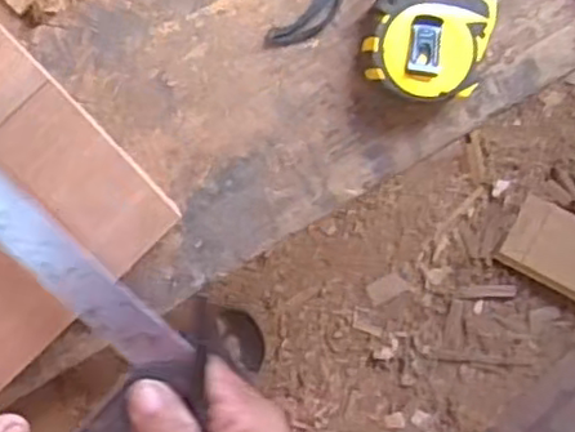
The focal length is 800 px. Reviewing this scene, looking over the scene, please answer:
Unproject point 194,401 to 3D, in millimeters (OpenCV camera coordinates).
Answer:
(-48, 94, 413)

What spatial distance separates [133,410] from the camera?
407mm

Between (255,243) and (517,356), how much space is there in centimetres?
78.5

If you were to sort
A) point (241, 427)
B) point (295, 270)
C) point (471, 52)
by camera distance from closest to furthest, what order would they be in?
point (241, 427), point (471, 52), point (295, 270)

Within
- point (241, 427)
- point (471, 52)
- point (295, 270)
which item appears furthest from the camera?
point (295, 270)

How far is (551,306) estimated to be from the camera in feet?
3.77

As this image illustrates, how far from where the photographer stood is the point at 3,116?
42.1 centimetres

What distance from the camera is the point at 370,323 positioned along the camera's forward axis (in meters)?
1.14

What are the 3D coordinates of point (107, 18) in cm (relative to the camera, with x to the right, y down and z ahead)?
(-10.6, -11.6, 45.8)

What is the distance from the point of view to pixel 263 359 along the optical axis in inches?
44.34

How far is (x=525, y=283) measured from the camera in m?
1.13

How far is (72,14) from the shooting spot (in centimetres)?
45.9

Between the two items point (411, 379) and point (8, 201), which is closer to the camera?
point (8, 201)

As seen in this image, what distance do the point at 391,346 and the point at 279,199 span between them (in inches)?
27.81

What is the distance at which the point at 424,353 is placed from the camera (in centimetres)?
116.1

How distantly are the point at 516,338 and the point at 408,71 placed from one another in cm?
79.5

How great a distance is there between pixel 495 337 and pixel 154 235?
32.37 inches

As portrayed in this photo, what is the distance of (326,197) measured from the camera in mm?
490

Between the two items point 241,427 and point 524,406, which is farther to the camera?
point 524,406

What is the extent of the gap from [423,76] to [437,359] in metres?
0.78

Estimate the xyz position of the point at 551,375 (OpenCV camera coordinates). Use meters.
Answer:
(0.369, 0.223, 1.162)

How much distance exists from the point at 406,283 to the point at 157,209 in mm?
737

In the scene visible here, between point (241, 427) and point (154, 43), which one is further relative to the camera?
point (154, 43)
